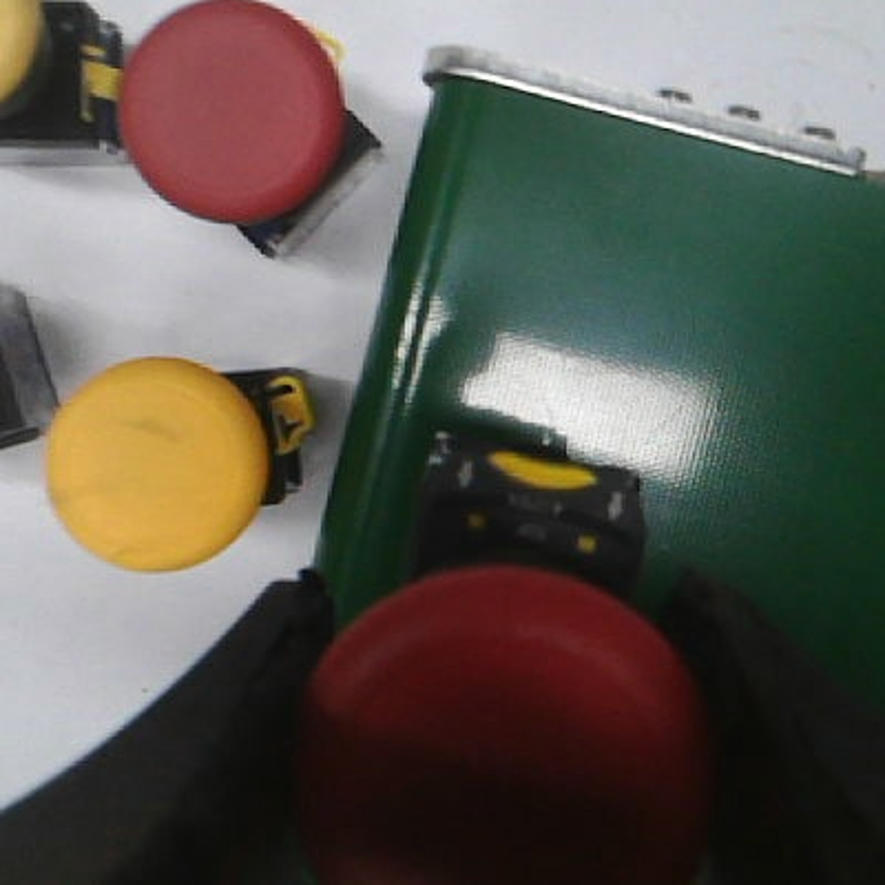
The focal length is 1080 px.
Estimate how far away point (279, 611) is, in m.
0.115
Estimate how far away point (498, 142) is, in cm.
19.4
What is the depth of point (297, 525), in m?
0.264
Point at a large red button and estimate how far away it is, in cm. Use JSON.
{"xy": [507, 742], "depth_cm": 10.0}
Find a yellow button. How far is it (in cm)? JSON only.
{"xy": [158, 454], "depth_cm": 18.9}
